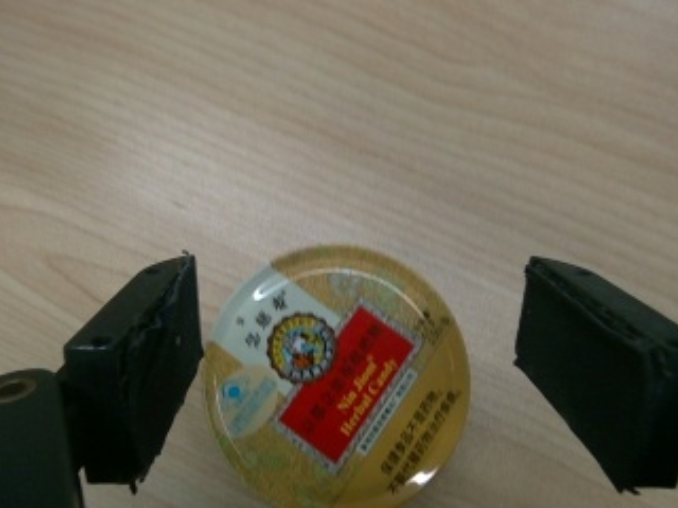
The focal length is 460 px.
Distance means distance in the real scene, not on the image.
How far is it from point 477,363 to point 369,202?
0.207ft

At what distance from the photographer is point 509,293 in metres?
0.156

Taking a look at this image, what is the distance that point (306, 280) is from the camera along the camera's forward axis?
0.117 meters

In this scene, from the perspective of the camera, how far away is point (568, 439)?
0.481ft

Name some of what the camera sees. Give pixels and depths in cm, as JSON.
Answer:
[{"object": "round gold candy tin", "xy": [337, 371], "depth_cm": 11.3}]

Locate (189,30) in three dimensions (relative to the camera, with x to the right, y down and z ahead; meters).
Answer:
(-0.055, -0.082, 0.166)

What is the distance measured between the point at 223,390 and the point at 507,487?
3.67 inches

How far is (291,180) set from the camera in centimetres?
15.7

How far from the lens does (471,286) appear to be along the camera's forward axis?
15.5 centimetres

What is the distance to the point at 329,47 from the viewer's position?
0.558ft

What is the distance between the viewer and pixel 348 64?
6.66 inches

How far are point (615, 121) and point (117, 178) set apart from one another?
0.591 feet

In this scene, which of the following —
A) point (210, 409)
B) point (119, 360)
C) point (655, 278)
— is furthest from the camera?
point (655, 278)

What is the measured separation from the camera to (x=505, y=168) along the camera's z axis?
0.166m

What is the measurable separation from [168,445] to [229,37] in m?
0.141

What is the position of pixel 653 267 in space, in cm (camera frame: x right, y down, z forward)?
(10.8, 0.5, 16.3)

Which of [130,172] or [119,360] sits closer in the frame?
[119,360]

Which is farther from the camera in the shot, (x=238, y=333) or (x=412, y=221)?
(x=412, y=221)
